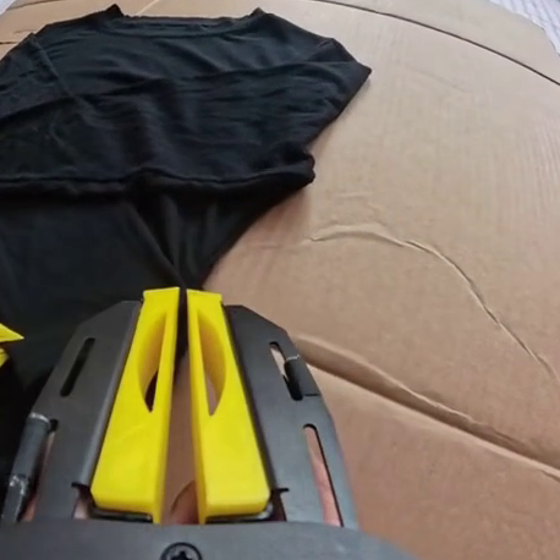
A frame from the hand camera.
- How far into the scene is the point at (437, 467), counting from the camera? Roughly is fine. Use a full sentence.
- Measured from the camera, the point at (437, 467) is 23 cm away.
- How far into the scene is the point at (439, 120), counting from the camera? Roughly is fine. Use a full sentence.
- Measured from the camera, the point at (439, 120) is 40 cm away.
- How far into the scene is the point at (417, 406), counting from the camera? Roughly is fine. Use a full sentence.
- Measured from the camera, the point at (417, 406) is 25 cm away.
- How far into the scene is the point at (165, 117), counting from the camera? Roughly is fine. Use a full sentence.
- Measured from the camera, the point at (165, 117) is 36 cm away.
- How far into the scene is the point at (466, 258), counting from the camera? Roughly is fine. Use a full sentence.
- Measured from the camera, the point at (466, 258) is 31 cm away.
